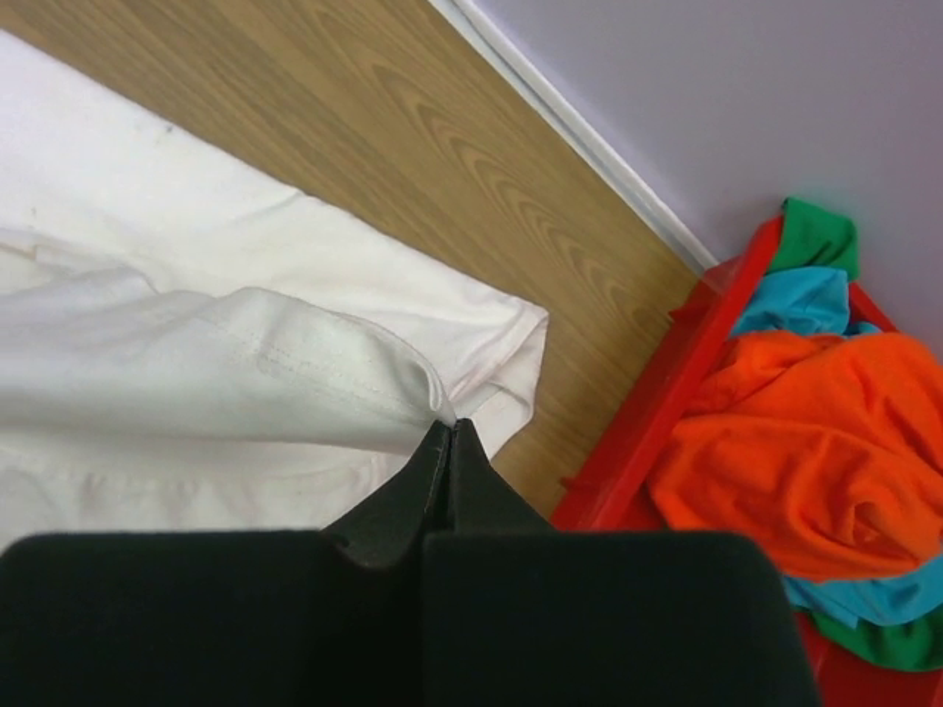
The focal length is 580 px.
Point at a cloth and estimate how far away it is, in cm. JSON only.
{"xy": [803, 448], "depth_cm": 31.8}
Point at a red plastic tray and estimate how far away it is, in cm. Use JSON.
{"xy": [607, 500], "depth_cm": 30.3}
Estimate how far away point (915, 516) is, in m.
0.301
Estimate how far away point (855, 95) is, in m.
0.298
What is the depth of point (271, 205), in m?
0.329
